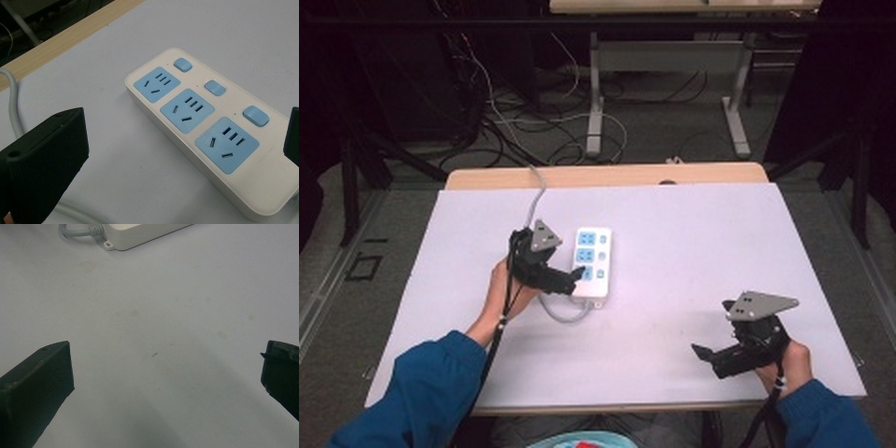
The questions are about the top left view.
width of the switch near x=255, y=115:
1.2 centimeters.
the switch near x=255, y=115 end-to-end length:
1.8 centimeters.
